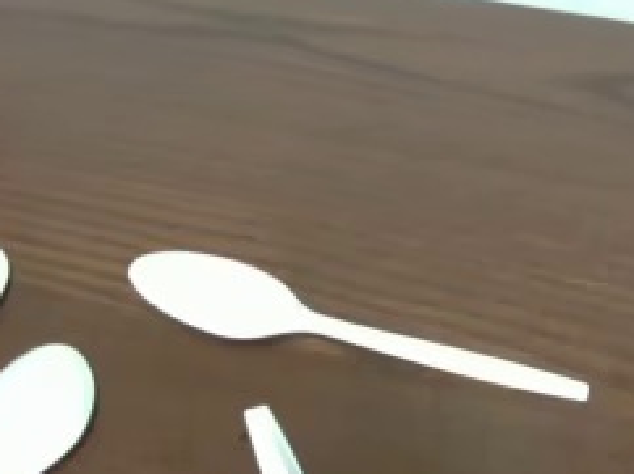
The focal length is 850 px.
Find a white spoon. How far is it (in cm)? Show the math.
Location: (210, 291)
Edges: (128, 273), (588, 388)
Apparent size = √((588 - 128)² + (388 - 273)²) = 474 px
Actual size ≈ 17.3 cm
Depth = focal length × actual size / apparent size = 850 × 17.3 / 474 = 31.0 cm
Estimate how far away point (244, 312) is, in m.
0.312
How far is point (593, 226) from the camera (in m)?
0.379
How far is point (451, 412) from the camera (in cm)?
29.1
